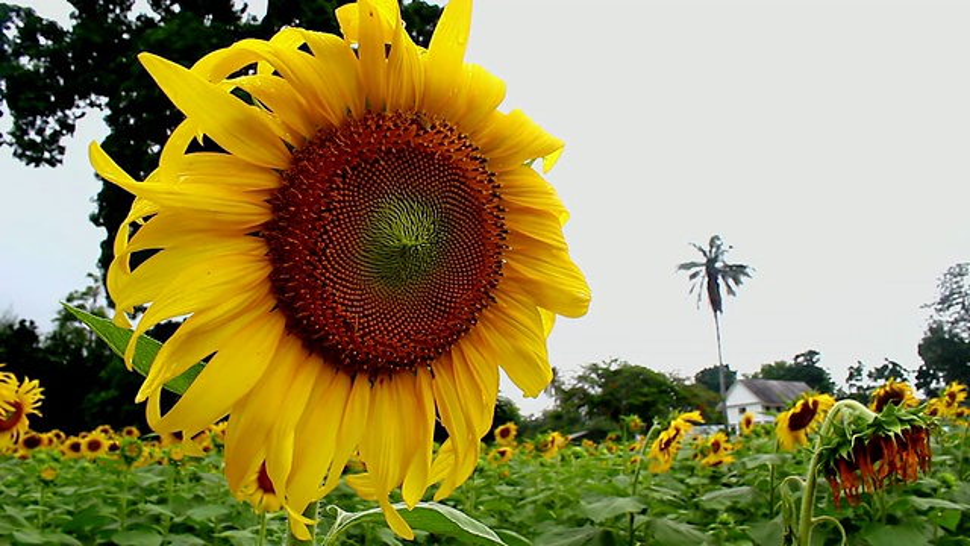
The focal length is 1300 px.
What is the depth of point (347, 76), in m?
0.705
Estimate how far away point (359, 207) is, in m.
0.709
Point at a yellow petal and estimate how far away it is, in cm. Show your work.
Position in the image: (220, 114)
Opposite edges: (140, 55), (288, 164)
Apparent size = √((288 − 140)² + (164 − 55)²) = 184 px
Actual size ≈ 9.9 cm
Distance from the camera = focal length × actual size / apparent size = 1300 × 9.9 / 184 = 69.9 cm
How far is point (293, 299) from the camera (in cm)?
70.5
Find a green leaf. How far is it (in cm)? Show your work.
Position in the image: (141, 348)
Opposite edges: (61, 302), (191, 382)
Apparent size = √((191 − 61)² + (382 − 302)²) = 153 px
Actual size ≈ 8.2 cm
Distance from the camera = focal length × actual size / apparent size = 1300 × 8.2 / 153 = 69.7 cm
